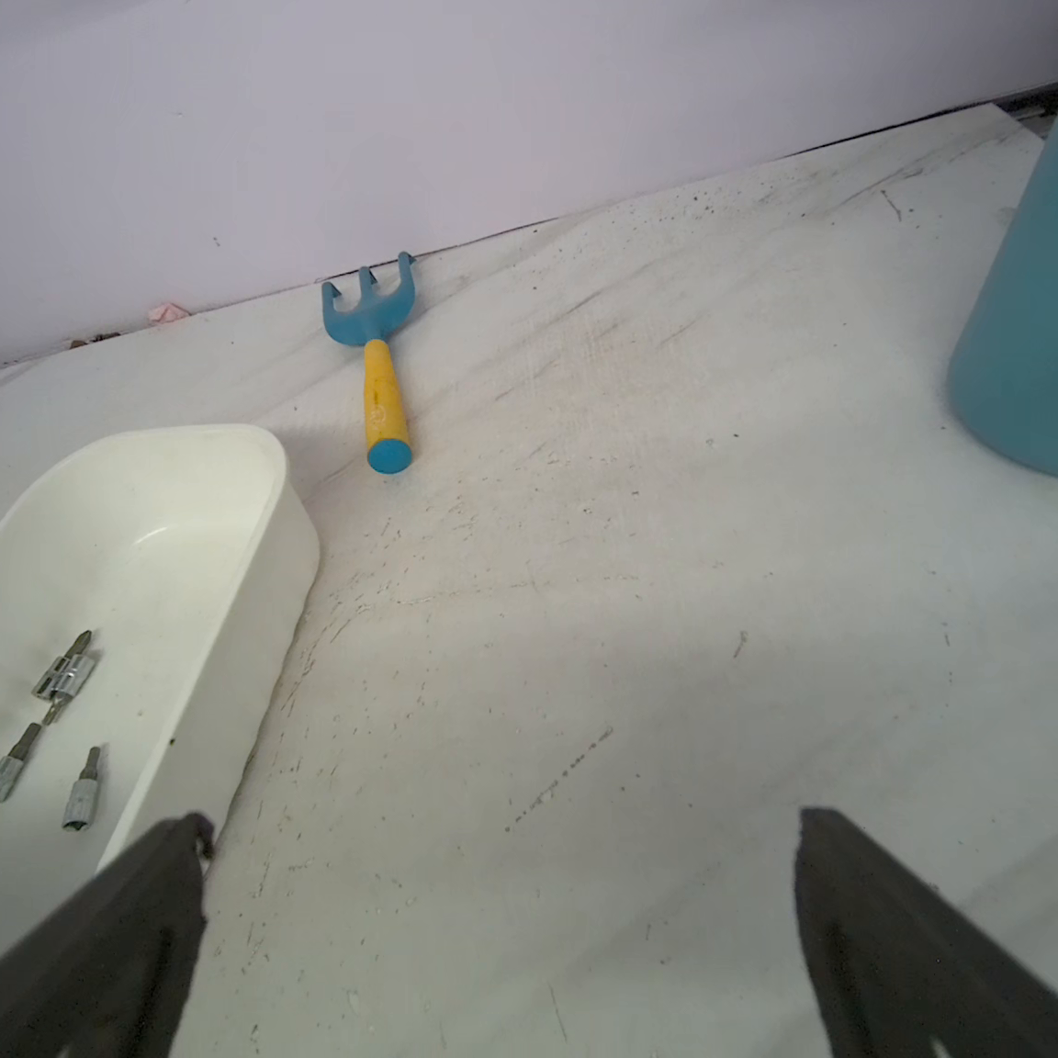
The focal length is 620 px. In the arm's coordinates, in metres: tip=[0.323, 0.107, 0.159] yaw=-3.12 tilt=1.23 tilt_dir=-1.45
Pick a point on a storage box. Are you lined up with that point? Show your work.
Storage box: at (276, 527)
Where the gripper would land, going straight down: (611, 988)
Error right in the image ≈ -0.123 m
Error up in the image ≈ 0.150 m
Image right, in the arm's axes = (cos(yaw), sin(yaw)) = (cos(-3.12), sin(-3.12)) = (-1.000, -0.022)
Image up, in the arm's axes = (-sin(yaw), cos(yaw)) = (0.022, -1.000)
Move = error right * image right + error up * image up = -0.123 * (-1.000, -0.022) + 0.150 * (0.022, -1.000) = (0.126, -0.147) m
New position = tip + move = (0.323, 0.107) + (0.126, -0.147) = (0.449, -0.040) m
Distance to move = sqrt(0.126^2 + (-0.147)^2) = 0.194 m
Lined up (within 0.02 m)? 0.194 >= 0.02, so no
